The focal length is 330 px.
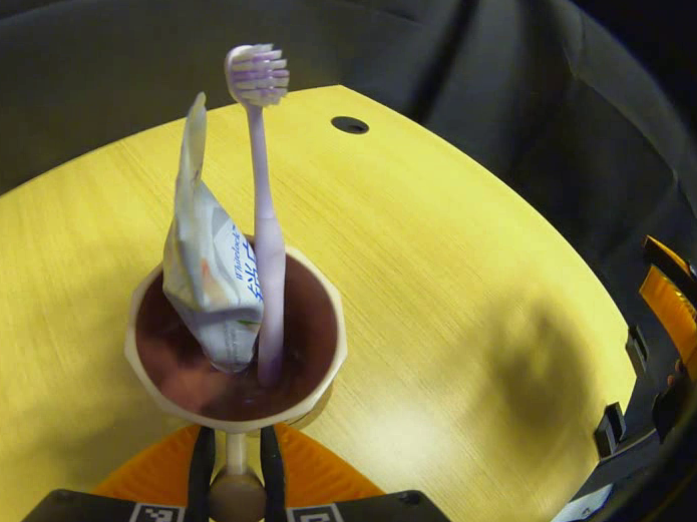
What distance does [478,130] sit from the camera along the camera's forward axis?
2.237ft

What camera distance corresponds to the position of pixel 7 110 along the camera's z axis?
0.135 meters

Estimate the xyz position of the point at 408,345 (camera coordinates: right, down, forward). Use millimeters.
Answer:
(52, 74, 251)

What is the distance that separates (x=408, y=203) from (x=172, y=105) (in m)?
0.306

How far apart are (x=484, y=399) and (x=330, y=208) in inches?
9.64

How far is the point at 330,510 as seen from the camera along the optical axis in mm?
62

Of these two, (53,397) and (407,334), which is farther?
(407,334)

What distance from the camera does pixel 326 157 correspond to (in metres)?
0.362

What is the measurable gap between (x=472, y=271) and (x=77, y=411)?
380 millimetres

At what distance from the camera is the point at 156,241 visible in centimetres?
23.1

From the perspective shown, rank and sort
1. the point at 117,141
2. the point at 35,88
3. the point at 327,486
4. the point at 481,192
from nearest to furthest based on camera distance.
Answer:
the point at 327,486 → the point at 35,88 → the point at 117,141 → the point at 481,192

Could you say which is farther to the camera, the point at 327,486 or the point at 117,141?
the point at 117,141

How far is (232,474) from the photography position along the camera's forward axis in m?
0.089

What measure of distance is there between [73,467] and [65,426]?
3.6 centimetres

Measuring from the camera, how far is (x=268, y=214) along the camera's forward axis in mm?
112

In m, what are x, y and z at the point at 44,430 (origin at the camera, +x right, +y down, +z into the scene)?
(-0.195, 0.135, 0.114)

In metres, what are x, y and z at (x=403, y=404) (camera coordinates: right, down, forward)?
(0.049, 0.117, 0.217)

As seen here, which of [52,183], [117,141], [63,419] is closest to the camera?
[63,419]

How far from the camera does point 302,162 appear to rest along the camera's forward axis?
0.345 m

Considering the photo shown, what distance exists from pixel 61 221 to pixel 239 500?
30.1 cm

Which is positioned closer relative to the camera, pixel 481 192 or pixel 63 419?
pixel 63 419

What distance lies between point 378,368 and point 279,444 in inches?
5.13

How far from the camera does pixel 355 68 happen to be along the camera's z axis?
0.471 m
